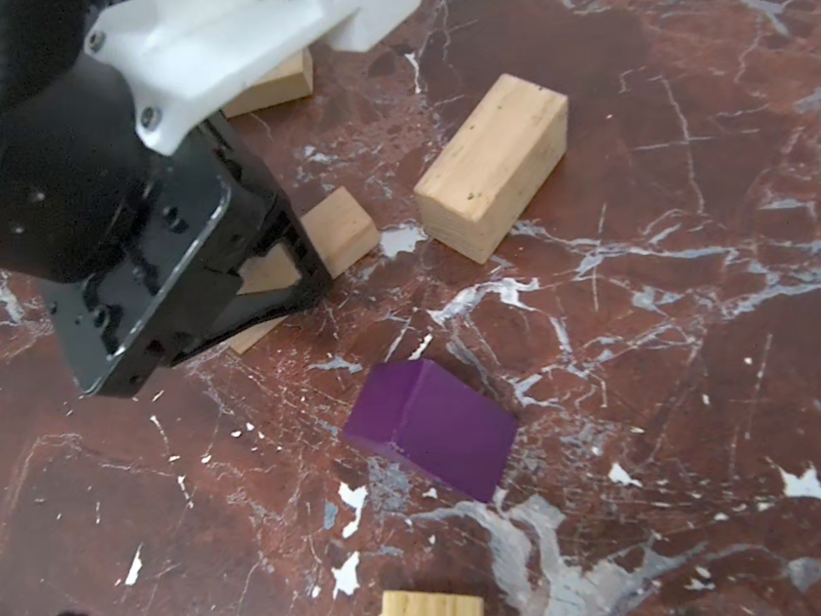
The estimated depth of the wood block at <483, 179> from the camera is 0.210 metres.
From the lens, the purple block at <420, 421> is about 0.182 metres away.
The breadth of the wood block at <483, 179> is about 0.038 metres.
